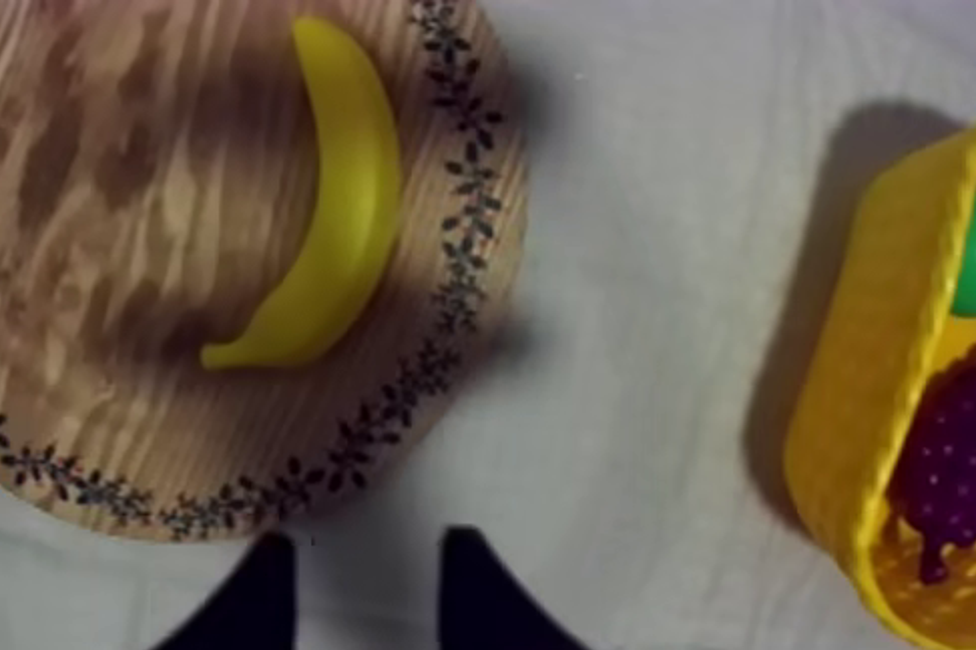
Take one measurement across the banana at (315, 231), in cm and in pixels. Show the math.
Real size ~ 12.7 cm
Edge pixels: (278, 365), (366, 54)
Size in the image = sqrt((366 - 278)**2 + (365 - 54)**2) = 323 px
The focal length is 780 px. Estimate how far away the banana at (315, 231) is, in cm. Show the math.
Depth = focal length * real size / size in the image = 780 * 12.7 / 323 = 30.7 cm
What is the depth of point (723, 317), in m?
0.326
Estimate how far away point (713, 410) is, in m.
0.333
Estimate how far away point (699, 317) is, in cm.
32.6
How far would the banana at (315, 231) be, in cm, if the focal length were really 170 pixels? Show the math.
Depth = focal length * real size / size in the image = 170 * 12.7 / 323 = 6.7 cm
